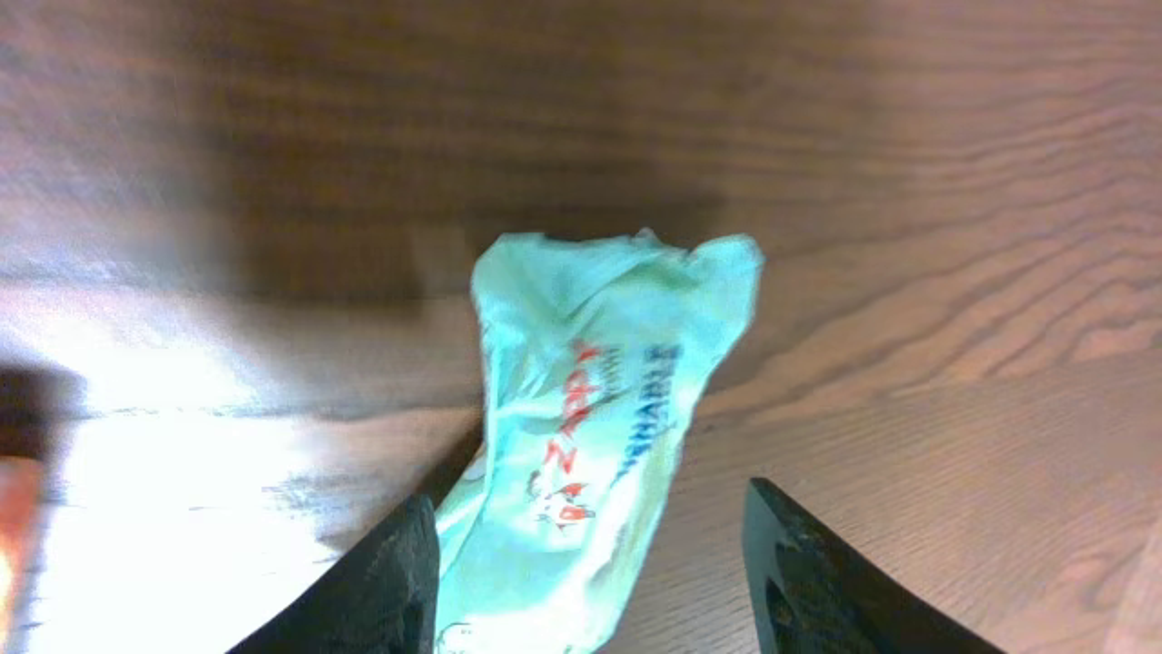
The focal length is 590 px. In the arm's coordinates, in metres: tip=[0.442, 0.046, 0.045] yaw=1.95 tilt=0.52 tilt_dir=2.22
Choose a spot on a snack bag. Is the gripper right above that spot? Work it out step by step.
Snack bag: pixel (614, 315)
Going straight down, the gripper lands at: (484, 434)
Offset right in the picture ≈ 0.027 m
Offset up in the picture ≈ 0.026 m
Picture right, in the arm's axes = (cos(yaw), sin(yaw)) = (cos(1.95), sin(1.95)) = (-0.370, 0.929)
Picture up, in the arm's axes = (-sin(yaw), cos(yaw)) = (-0.929, -0.370)
Move = offset right × picture right + offset up × picture up = 0.027 × (-0.370, 0.929) + 0.026 × (-0.929, -0.370) = (-0.034, 0.015) m
New position = tip + move = (0.442, 0.046) + (-0.034, 0.015) = (0.408, 0.061) m
Distance to move = √((-0.034)² + 0.015²) = 0.037 m
Lined up (within 0.02 m)? 0.037 ≥ 0.02, so no
